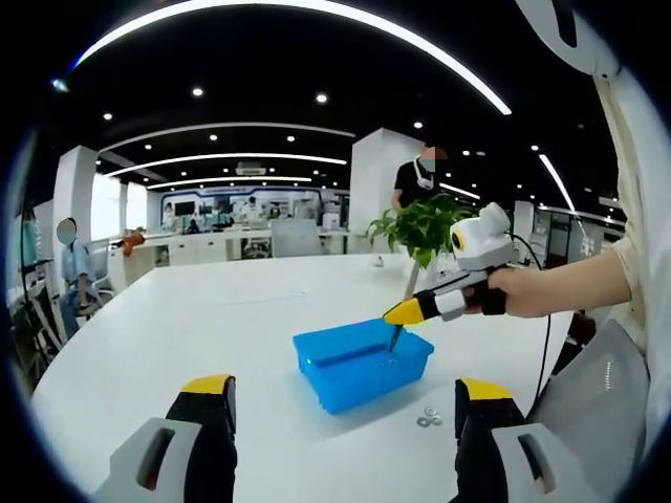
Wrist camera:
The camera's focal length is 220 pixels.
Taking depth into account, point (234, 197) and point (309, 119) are 9.0 ft apart.
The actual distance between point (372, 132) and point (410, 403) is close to 12.4 ft.
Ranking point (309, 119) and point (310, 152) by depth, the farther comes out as point (310, 152).
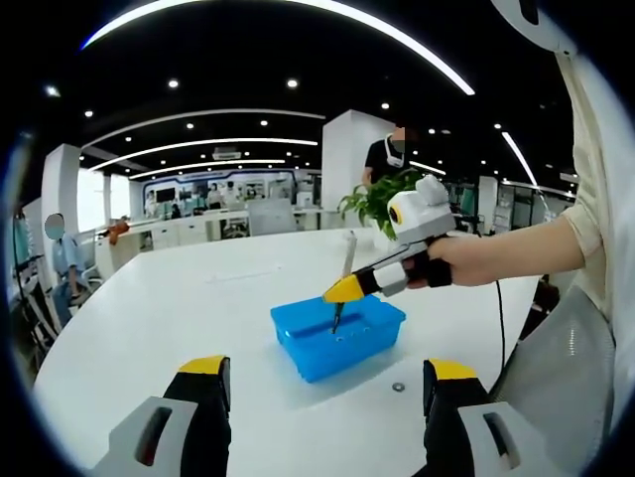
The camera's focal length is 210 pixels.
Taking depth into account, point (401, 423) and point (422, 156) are 17.3 ft apart.
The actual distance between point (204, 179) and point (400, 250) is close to 18.3 ft.
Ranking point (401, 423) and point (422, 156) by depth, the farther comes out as point (422, 156).
